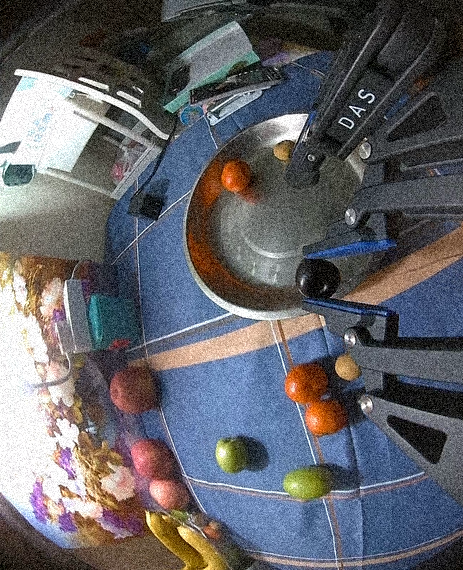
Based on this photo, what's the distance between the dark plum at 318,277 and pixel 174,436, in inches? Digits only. 12
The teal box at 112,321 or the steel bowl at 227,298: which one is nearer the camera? steel bowl
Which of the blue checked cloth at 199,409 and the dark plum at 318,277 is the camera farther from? blue checked cloth
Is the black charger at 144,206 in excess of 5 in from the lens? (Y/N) Y
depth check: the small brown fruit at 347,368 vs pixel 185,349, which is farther pixel 185,349
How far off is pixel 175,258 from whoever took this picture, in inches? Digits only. 12
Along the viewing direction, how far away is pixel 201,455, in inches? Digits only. 9
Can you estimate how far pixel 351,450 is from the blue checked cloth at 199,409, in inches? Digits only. 7
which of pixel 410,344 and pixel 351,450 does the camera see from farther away pixel 351,450
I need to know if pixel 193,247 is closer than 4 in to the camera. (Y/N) N
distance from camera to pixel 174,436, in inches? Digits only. 10
